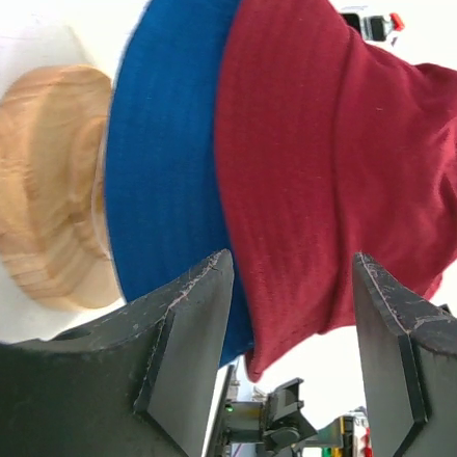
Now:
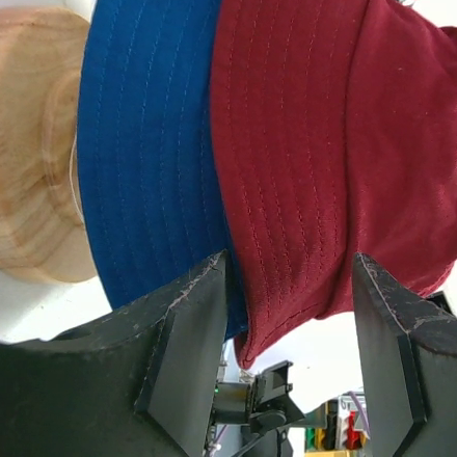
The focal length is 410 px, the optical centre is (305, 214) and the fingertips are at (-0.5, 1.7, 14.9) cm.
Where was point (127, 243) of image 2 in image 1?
[145, 272]
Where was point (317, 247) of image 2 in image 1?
[313, 269]
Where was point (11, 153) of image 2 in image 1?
[44, 196]
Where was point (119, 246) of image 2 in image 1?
[139, 274]
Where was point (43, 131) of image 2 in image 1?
[69, 175]
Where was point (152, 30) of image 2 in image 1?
[164, 90]
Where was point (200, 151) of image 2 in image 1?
[208, 189]
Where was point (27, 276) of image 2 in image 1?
[57, 305]
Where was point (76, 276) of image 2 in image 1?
[99, 303]
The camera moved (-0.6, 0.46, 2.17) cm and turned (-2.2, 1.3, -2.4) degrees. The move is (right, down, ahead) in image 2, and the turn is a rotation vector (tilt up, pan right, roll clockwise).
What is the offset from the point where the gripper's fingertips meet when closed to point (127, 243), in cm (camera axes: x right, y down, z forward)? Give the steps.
Match in image 1: (145, 272)
Lens distortion: small
Without the rotation = (145, 272) rotated by (2.2, -1.3, 2.4) degrees = (133, 250)
Parallax in y = 250 - 243 = 7 px, too small to triangulate
Depth by eye ≈ 14.7 cm
Right of the camera = (x - centre x) · depth / focal length = (127 - 305) · 14.7 / 410 = -6.4 cm
Down from the camera = (y - centre y) · depth / focal length = (243 - 214) · 14.7 / 410 = 1.0 cm
From the fingertips = (right, down, depth) - fingertips = (-6.4, 1.0, 14.7) - (-0.5, 1.7, 14.9) = (-5.9, -0.7, -0.2) cm
Between the fingers? no
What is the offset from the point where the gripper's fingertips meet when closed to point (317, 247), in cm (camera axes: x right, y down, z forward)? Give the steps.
Match in image 1: (313, 269)
Lens distortion: small
Without the rotation = (313, 269) rotated by (2.2, -1.3, 2.4) degrees = (302, 253)
Parallax in x = 302 - 317 = -15 px
Pixels from centre = 302 - 305 = -3 px
Depth = (focal length · move right - pixels from centre · move ahead) / parallax = (410 · (-0.6) - (-3) · 2.17) / (-15) = (-246 - (-6.51)) / (-15) = -239.49 / (-15) = 16.0 cm
Right of the camera = (x - centre x) · depth / focal length = (317 - 305) · 16.0 / 410 = 0.5 cm
Down from the camera = (y - centre y) · depth / focal length = (247 - 214) · 16.0 / 410 = 1.3 cm
From the fingertips = (right, down, depth) - fingertips = (0.5, 1.3, 16.0) - (-0.5, 1.7, 14.9) = (1.0, -0.4, 1.1) cm
Between the fingers? maybe
